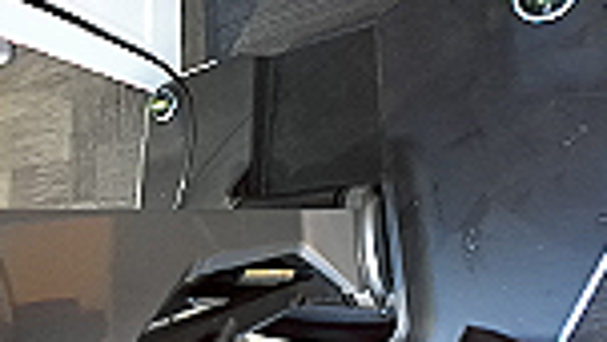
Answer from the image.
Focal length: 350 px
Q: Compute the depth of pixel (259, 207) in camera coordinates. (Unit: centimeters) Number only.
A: 38.6
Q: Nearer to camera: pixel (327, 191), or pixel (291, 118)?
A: pixel (327, 191)
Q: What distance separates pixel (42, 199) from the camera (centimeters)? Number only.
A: 115.5
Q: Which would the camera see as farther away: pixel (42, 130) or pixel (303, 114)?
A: pixel (42, 130)
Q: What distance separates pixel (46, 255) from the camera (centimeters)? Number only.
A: 10.2
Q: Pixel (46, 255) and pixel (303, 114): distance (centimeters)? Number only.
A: 43.4
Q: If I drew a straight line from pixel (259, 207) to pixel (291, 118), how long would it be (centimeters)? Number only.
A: 18.2
